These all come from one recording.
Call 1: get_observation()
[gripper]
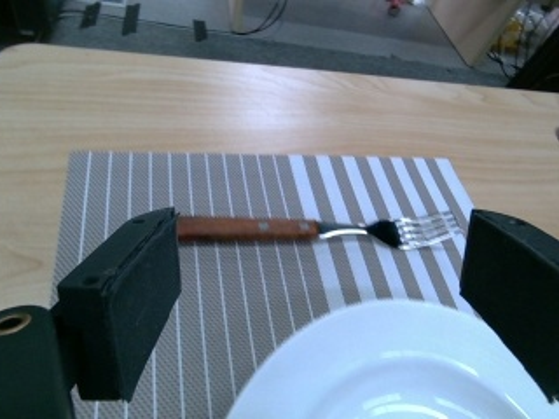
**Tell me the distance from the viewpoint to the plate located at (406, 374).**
About 19.3 cm from the camera.

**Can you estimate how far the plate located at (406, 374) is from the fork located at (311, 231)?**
Around 10.0 cm, point to point.

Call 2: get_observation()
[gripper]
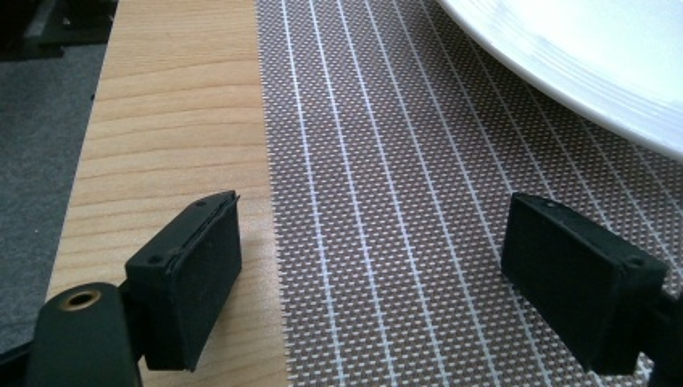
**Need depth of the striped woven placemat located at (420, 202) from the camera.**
I'd estimate 11.5 cm.

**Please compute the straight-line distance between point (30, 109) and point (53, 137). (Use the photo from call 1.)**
It comes to 3.2 cm.

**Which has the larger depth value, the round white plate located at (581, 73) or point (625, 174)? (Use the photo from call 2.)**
The farther one is point (625, 174).

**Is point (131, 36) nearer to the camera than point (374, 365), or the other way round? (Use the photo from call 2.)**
That's point (374, 365).

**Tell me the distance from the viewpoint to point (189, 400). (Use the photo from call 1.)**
The camera is 18.8 cm from point (189, 400).

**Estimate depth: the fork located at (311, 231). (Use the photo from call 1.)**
It's roughly 24.8 cm from the lens.

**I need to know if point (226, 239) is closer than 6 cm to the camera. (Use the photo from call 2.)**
no

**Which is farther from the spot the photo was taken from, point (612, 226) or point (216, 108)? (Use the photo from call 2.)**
point (216, 108)

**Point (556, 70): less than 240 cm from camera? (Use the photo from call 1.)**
yes

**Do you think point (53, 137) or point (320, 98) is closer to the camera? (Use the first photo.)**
Point (53, 137), it seems.

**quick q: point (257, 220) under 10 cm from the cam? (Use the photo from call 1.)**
no

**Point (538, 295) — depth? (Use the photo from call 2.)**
The camera is 7.8 cm from point (538, 295).

